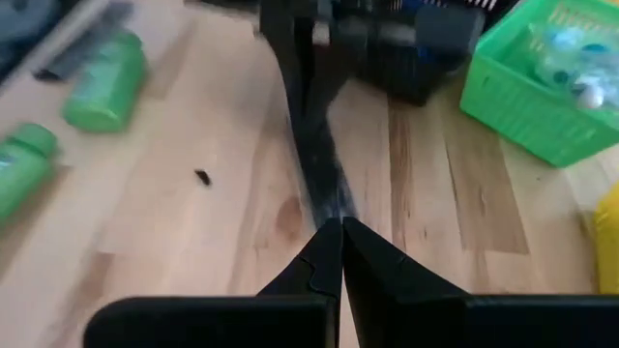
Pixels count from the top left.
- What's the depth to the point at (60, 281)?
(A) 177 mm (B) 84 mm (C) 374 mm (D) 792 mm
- A
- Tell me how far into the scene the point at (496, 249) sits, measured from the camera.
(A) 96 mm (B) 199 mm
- B
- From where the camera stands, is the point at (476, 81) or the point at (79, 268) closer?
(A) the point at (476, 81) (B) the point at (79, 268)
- B
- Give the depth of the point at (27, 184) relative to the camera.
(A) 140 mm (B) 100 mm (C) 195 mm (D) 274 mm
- C
